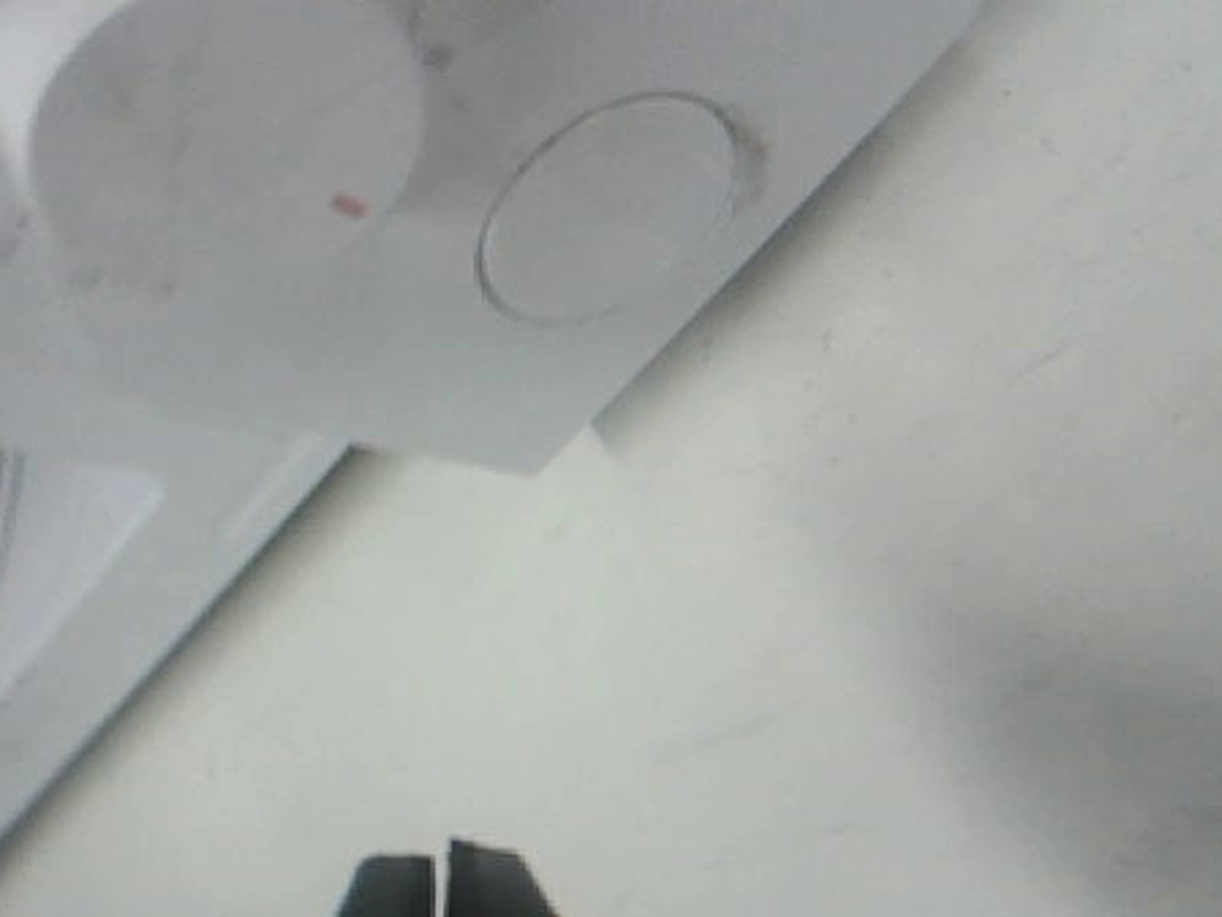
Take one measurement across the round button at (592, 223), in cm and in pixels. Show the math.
True span ~ 3.4 cm
Edge pixels: (498, 304), (719, 115)
Span in pixels = sqrt((719 - 498)**2 + (304 - 115)**2) = 291 px
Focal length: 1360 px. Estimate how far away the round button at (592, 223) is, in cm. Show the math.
Distance = focal length * true span / span in pixels = 1360 * 3.4 / 291 = 15.9 cm
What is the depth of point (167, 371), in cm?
15.9
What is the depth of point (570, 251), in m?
0.168
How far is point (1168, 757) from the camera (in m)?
0.159
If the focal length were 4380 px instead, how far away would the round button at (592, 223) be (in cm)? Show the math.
Distance = focal length * true span / span in pixels = 4380 * 3.4 / 291 = 51.2 cm
